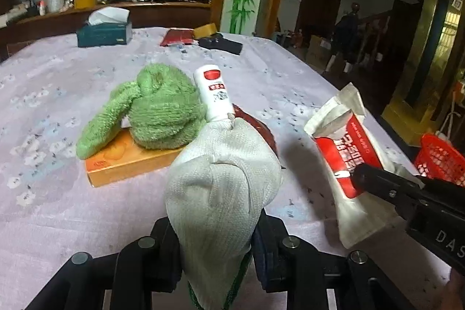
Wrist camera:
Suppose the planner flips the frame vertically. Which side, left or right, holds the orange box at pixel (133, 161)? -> left
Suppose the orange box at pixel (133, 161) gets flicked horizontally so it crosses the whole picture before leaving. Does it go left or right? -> right
